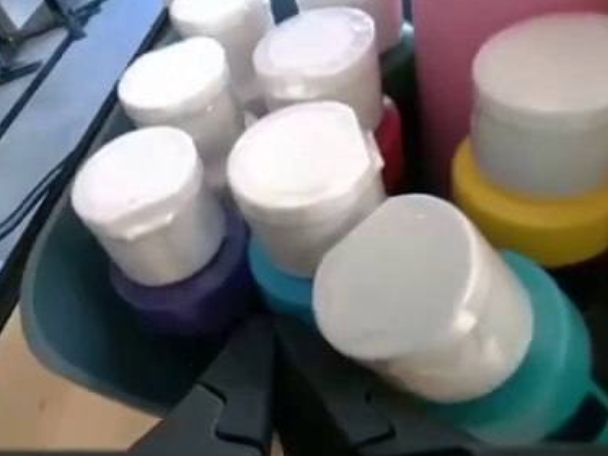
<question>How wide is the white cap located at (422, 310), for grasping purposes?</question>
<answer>3.0 centimeters.</answer>
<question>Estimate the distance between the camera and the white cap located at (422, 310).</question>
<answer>7.1 centimeters.</answer>
